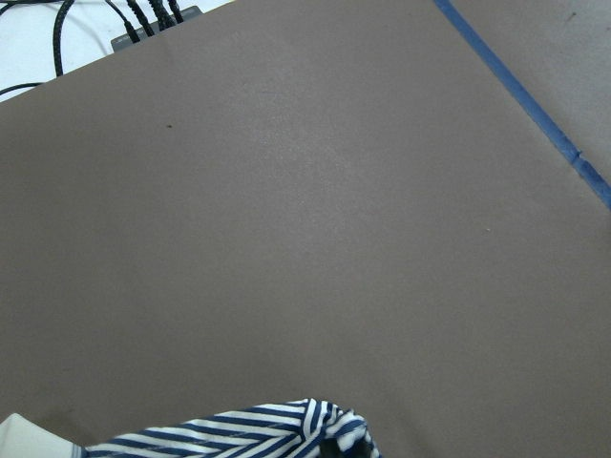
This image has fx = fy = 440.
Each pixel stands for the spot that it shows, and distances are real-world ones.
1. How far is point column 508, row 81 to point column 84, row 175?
About 28.7 cm
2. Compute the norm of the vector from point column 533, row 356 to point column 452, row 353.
About 4.3 cm
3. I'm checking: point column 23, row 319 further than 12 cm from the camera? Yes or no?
Yes
